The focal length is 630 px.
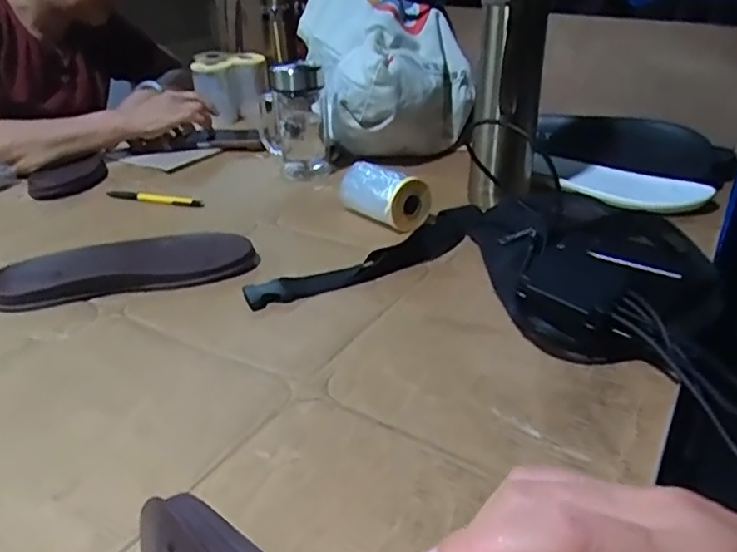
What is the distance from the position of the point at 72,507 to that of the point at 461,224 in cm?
49.4

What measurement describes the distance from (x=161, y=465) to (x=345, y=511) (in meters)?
0.132

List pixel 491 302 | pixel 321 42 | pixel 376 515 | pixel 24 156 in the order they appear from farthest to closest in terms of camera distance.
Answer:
pixel 321 42 → pixel 24 156 → pixel 491 302 → pixel 376 515

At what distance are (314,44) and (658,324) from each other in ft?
2.441

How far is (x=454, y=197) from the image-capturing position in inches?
36.09

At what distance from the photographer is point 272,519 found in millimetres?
386

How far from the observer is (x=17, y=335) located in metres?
0.590

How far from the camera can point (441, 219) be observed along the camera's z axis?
2.403ft

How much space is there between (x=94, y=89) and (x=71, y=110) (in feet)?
0.220

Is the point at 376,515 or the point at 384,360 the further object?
the point at 384,360

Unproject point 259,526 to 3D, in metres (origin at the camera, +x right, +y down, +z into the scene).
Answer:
(-0.066, 0.152, 0.380)

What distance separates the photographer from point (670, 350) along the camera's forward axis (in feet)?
1.658

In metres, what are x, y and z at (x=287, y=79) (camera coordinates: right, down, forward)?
(-0.111, -0.269, 0.857)

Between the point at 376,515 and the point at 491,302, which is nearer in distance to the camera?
the point at 376,515

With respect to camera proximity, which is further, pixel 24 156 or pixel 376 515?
pixel 24 156

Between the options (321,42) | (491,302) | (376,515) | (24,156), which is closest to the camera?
(376,515)

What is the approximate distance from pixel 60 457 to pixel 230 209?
17.52 inches

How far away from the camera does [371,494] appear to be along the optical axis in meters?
0.407

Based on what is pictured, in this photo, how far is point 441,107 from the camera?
96.3 centimetres

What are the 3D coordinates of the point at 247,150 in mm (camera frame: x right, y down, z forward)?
(-197, -205, 1017)

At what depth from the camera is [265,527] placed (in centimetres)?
38.1

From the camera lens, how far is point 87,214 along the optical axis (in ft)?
2.686

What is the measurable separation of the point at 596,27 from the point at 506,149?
0.266 meters
